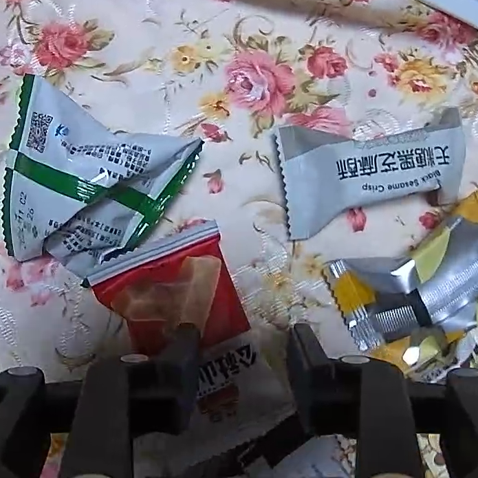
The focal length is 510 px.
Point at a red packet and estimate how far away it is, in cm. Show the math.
Pixel: (164, 285)
Opposite edges: (123, 317), (230, 275)
Size in the image = √((230 - 123)² + (317 - 275)²) = 115 px
Physical size ≈ 3.9 cm
Depth = focal length × physical size / size in the image = 510 × 3.9 / 115 = 17.3 cm
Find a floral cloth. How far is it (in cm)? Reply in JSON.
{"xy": [175, 27], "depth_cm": 19.6}
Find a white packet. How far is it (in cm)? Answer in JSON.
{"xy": [87, 188], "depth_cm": 14.8}
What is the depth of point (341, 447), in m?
0.17
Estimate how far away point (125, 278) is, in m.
0.17
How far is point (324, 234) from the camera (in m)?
0.19
